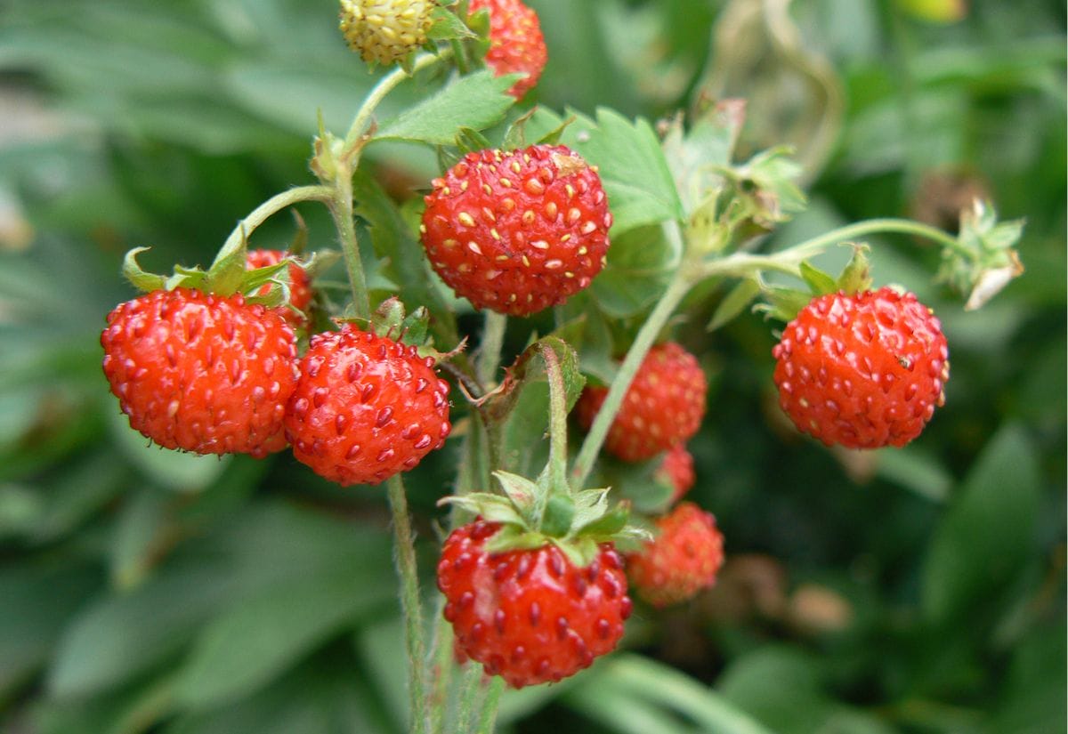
nearer to lens (the spot at (686, 560) / the spot at (300, 385)): spot at (300, 385)
the green stem located at (629, 374) distance to camera (cm): 11.6
lens-to-spot at (993, 270) distance (cm): 12.8
